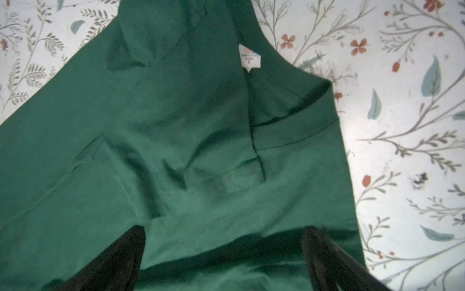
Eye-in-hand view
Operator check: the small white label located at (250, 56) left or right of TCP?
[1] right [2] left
1
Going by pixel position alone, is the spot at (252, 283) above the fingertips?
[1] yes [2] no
2
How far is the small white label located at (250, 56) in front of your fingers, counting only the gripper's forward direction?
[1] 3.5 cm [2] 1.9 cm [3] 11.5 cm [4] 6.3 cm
3
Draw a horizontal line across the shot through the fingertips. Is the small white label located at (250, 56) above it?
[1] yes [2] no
1
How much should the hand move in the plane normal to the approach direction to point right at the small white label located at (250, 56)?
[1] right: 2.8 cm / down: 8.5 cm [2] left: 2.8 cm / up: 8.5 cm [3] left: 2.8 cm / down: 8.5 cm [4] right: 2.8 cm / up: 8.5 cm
4
